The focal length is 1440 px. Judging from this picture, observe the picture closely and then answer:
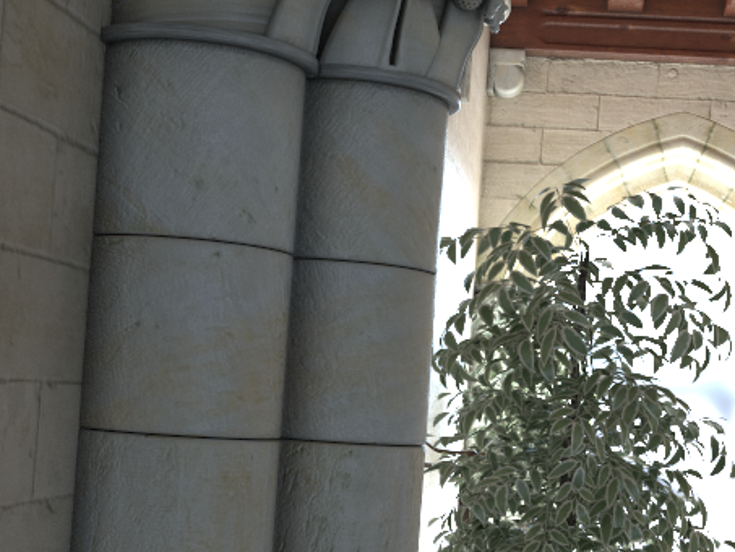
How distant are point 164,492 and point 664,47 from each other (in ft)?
20.0

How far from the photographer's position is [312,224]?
185cm

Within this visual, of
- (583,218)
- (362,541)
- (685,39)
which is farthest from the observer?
(685,39)

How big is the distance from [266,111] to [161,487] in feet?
1.53

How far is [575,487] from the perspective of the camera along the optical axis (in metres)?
2.88

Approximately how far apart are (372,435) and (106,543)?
0.36 meters

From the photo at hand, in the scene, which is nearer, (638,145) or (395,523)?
(395,523)

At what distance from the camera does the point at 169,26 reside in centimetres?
172

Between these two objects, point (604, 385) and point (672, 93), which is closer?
point (604, 385)

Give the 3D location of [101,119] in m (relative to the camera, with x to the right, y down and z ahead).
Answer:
(-0.32, -0.19, 1.77)

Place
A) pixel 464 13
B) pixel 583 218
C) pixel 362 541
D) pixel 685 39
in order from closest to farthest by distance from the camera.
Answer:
pixel 362 541, pixel 464 13, pixel 583 218, pixel 685 39

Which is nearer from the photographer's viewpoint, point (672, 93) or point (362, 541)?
point (362, 541)

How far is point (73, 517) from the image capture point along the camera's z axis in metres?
1.73

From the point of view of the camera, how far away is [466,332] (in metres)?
7.16

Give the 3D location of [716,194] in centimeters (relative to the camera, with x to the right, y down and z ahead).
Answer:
(184, -43, 752)

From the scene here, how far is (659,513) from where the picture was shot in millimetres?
3102

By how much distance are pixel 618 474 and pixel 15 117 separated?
1.69 m

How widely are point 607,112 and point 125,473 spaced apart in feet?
20.0

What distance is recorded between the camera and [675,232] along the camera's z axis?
3.03m

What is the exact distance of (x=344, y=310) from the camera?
1.84 metres

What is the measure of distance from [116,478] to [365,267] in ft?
1.36

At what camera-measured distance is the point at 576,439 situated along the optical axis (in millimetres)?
2828

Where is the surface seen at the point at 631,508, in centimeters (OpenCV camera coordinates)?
(58, 51, 311)
